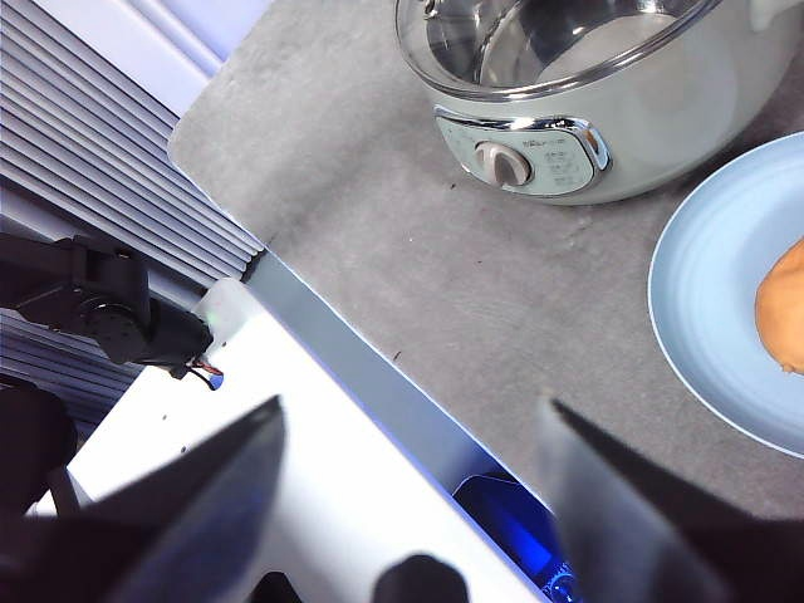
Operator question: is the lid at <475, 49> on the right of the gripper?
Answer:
Yes.
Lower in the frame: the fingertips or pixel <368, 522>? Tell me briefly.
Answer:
Pixel <368, 522> is lower in the frame.
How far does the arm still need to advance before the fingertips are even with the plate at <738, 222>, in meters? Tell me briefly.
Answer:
Roughly 0.236m ahead of the tips.
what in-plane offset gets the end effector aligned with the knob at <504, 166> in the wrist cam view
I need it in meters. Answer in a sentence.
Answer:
0.061m right and 0.020m up should do it.
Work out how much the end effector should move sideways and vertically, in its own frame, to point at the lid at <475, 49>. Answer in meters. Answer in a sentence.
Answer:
Move the gripper 0.051m right and 0.094m up.
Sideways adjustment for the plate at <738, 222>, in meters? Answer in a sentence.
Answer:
It comes to 0.206m right.
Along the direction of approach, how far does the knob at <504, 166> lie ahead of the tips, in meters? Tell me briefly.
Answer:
0.259m ahead.
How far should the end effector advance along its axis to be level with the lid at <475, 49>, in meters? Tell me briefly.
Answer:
Around 0.376m forward.
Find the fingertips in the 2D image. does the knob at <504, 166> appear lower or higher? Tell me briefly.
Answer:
The knob at <504, 166> is higher in the 2D image.
